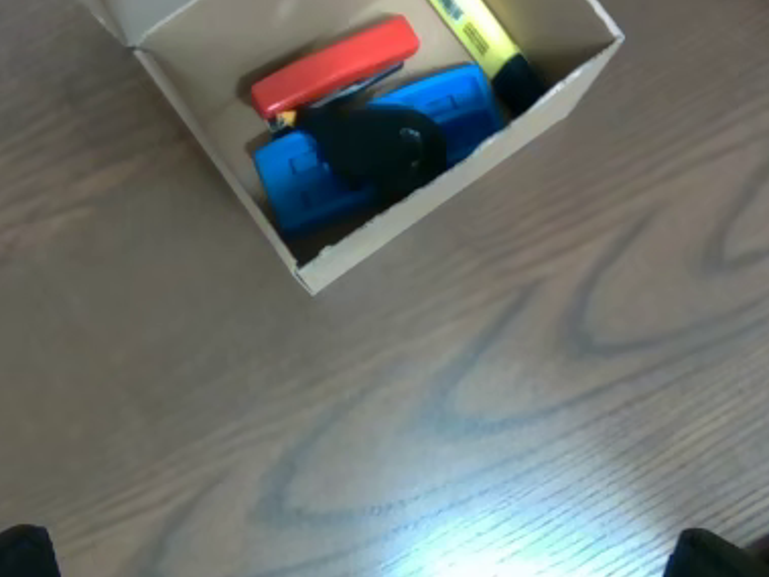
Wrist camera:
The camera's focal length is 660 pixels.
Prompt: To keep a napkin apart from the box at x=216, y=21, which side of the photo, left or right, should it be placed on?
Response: Right

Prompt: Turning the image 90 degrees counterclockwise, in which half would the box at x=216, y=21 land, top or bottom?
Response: Bottom

